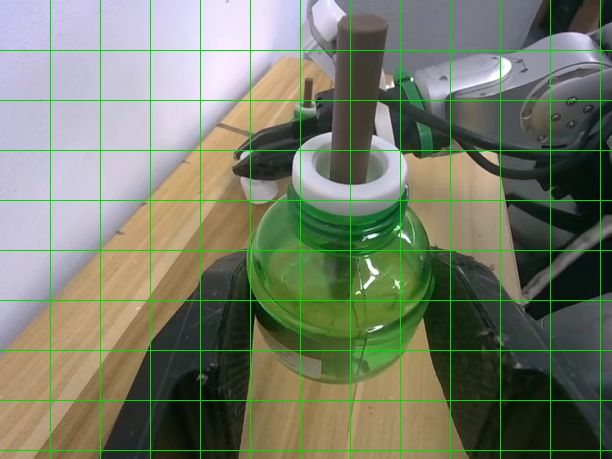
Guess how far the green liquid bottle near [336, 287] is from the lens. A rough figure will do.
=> 3 inches.
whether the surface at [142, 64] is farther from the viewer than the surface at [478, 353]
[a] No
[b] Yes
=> [b] Yes
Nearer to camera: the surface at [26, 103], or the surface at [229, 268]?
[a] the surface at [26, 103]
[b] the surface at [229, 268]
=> [b] the surface at [229, 268]
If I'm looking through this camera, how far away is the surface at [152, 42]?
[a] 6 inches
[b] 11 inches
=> [b] 11 inches
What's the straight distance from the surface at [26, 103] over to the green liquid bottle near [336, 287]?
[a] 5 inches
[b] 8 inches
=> [b] 8 inches
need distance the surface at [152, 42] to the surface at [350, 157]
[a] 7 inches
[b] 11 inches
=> [b] 11 inches
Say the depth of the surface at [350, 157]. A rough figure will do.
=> 3 inches.
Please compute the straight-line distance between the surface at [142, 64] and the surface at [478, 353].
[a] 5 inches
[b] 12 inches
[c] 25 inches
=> [b] 12 inches
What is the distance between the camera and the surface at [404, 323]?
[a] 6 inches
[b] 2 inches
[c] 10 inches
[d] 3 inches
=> [d] 3 inches
